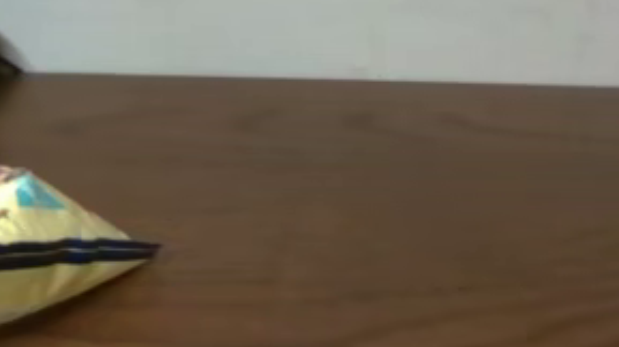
Relative to the camera, the spot at (x=605, y=127) sits at a depth of 57.1 cm.
Given the spot at (x=127, y=54) and the spot at (x=204, y=148), the farther one from the lens is the spot at (x=127, y=54).
In this image, the depth of the spot at (x=390, y=228) is roughly 42.9 cm.
From the lens, the spot at (x=371, y=129) is about 54.4 cm away.
The spot at (x=136, y=285) has a depth from the camera of 36.6 cm.
The distance separating the spot at (x=127, y=54) and the spot at (x=390, y=228) is roughly 30.0 cm.
